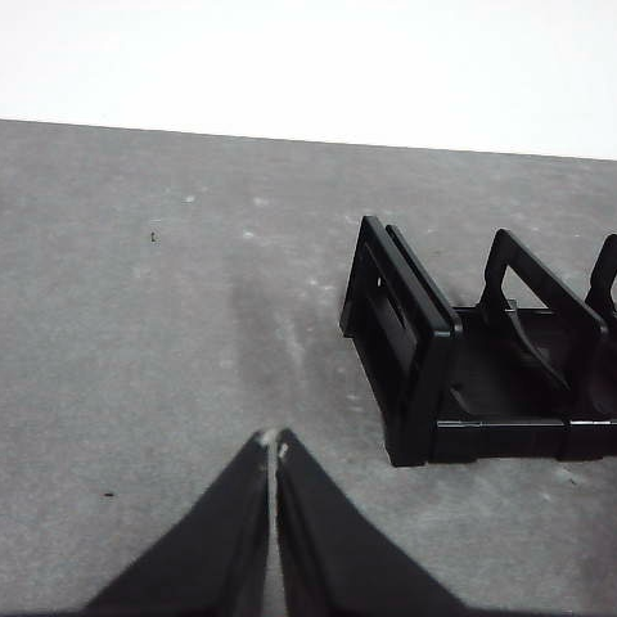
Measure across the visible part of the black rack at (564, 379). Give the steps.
True span ≈ 12.8 cm
Opposite edges: (507, 232), (507, 455)
Span in the image = 455 - 232 = 223 px
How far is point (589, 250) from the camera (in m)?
0.526
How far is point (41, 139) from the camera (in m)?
0.627
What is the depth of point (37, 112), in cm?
66.8
